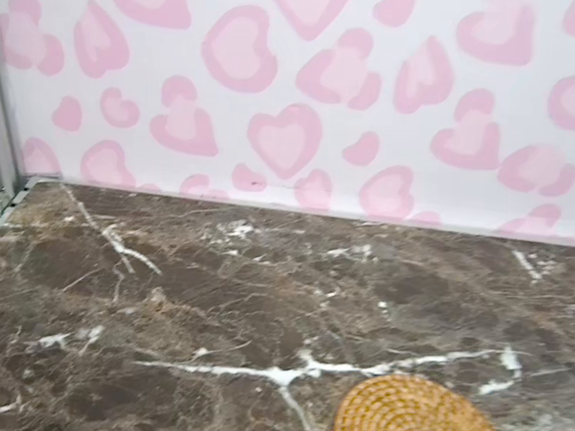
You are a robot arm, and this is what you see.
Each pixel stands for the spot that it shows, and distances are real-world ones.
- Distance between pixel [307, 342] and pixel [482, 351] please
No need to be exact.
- roughly 0.13 m
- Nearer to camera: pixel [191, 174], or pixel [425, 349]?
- pixel [425, 349]
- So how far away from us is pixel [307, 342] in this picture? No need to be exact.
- roughly 0.36 m
